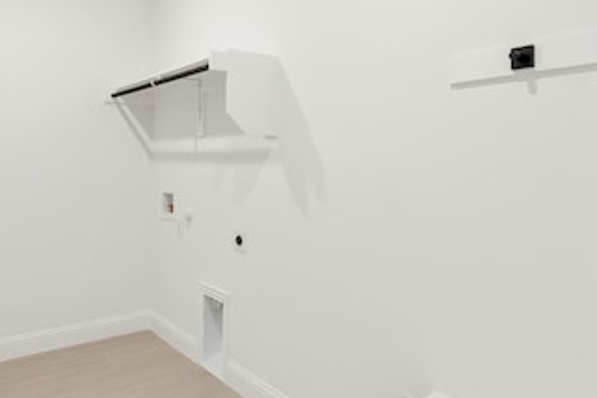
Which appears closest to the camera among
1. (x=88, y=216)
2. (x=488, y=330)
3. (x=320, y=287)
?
(x=488, y=330)

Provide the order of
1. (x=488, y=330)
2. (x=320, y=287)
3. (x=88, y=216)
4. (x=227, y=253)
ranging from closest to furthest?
1. (x=488, y=330)
2. (x=320, y=287)
3. (x=227, y=253)
4. (x=88, y=216)

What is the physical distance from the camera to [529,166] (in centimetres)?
146

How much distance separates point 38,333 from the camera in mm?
3419

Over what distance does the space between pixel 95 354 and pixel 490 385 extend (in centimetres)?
267

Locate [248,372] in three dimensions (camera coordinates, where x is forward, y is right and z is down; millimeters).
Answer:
(2763, -266, 915)

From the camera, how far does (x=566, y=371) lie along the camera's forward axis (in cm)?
143

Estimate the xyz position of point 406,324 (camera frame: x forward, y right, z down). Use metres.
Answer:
(1.87, 0.40, 0.45)

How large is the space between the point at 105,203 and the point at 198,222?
903 mm

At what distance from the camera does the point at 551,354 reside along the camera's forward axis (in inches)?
57.3

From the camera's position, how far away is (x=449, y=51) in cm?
165

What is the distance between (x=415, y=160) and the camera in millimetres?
1785

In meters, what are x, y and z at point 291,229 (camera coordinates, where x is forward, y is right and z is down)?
(2.40, -0.03, 0.14)

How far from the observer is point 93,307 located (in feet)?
11.9

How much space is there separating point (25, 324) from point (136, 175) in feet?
4.00

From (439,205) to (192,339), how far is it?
2.15 meters

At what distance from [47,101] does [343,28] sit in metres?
2.30

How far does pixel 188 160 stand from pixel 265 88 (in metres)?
1.10

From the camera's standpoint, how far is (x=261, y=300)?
8.65 ft

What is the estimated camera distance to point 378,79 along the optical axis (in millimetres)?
1907

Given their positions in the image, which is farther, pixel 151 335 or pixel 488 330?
pixel 151 335

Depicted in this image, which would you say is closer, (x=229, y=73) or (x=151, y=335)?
(x=229, y=73)

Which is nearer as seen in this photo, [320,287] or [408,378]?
[408,378]
